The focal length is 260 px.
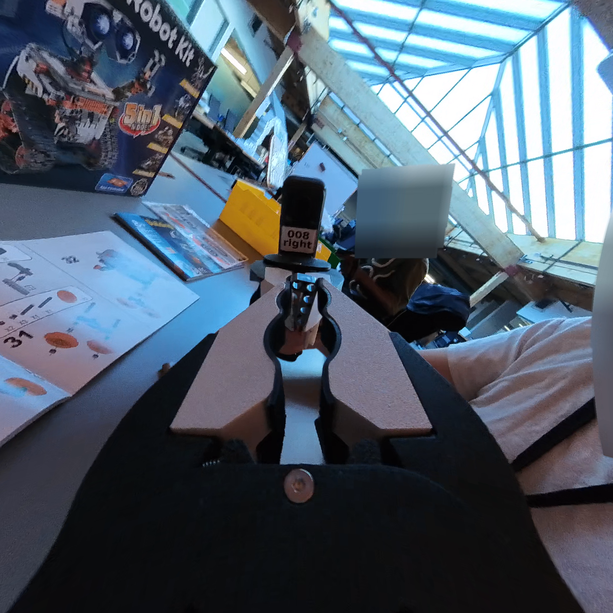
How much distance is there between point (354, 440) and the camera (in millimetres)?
70

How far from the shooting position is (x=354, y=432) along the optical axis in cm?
6.8

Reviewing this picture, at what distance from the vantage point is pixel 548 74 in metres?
4.181

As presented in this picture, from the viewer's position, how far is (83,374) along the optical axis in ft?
0.543

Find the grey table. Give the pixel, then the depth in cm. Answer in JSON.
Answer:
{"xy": [109, 414], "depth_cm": 16.4}

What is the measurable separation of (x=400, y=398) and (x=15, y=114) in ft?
1.163

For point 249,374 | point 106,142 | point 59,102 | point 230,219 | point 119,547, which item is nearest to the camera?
point 119,547

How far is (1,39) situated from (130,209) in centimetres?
19.9

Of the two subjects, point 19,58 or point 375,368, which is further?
point 19,58

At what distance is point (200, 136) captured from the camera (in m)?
4.284

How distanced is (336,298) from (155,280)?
0.256 meters

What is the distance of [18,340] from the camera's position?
156 mm

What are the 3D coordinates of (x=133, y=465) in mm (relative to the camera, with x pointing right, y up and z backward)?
(-39, -35, -57)

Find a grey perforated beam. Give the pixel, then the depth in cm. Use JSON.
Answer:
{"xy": [301, 303], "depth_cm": 14.7}

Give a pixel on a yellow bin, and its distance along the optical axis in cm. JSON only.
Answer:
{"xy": [245, 212], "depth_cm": 60.9}

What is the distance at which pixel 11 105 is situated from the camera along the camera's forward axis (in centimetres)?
20.7

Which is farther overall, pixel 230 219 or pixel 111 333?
pixel 230 219

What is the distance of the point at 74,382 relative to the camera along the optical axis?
161mm

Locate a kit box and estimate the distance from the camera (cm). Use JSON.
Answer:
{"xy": [83, 83], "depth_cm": 23.6}

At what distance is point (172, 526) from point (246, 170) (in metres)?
5.239

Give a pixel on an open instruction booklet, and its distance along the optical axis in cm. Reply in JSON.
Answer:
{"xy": [83, 298], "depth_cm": 20.7}

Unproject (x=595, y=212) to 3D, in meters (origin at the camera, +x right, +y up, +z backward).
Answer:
(5.222, 1.702, -4.641)
